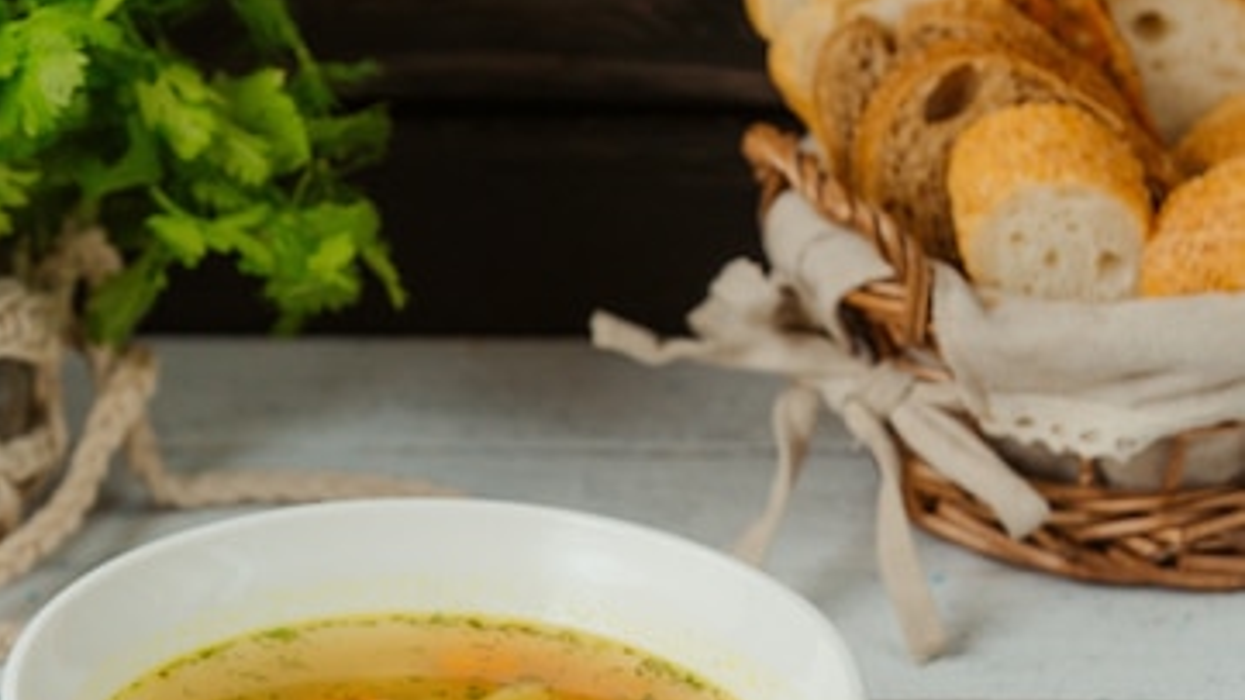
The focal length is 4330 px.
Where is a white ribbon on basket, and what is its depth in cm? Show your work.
Location: (839, 384)
Endpoints: (729, 263), (946, 639)
Span in pixels = sqrt((946 - 729)**2 + (639 - 263)**2) = 434 px
Actual span ~ 11.0 cm
Distance = focal length * actual span / span in pixels = 4330 * 11.0 / 434 = 109.7 cm
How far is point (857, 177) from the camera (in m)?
1.119
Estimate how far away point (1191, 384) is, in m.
1.039
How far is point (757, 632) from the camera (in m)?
0.917
